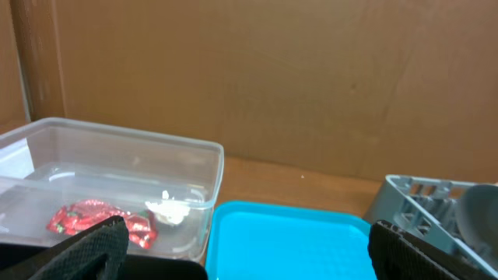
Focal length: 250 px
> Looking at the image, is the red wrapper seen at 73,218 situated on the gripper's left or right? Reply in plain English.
Should be left.
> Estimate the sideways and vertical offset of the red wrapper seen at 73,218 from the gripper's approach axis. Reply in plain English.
You'd move 23.8 centimetres to the left and 17.1 centimetres down.
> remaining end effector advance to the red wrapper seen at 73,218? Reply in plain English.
Roughly 18.5 centimetres ahead of the tips.
